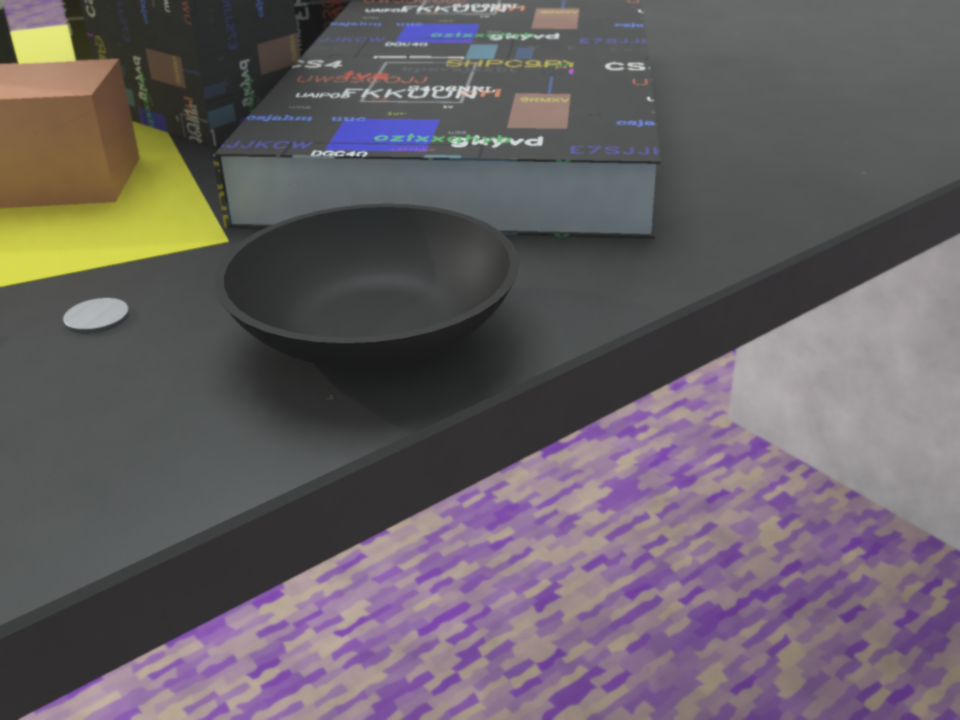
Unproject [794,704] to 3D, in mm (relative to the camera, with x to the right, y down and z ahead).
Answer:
(324, 354, 1049)

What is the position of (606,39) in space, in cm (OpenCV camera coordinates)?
(6.4, -16.3, 51.8)

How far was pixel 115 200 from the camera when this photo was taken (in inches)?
17.03

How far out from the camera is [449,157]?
384 mm

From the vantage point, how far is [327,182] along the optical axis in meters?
0.397

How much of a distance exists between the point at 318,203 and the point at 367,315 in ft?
0.272

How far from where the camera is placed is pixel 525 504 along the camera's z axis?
1.325 metres

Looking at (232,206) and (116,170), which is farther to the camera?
(116,170)

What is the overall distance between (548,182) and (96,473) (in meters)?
0.197

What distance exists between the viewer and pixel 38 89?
0.416 m

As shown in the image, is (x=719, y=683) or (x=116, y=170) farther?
(x=719, y=683)

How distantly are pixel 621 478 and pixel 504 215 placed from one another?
3.311ft

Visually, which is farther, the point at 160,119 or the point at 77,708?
the point at 77,708

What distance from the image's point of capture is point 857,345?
4.095 ft

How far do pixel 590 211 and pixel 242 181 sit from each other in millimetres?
137

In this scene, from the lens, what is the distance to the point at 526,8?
0.577 metres

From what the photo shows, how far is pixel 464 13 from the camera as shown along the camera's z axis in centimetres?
57.1
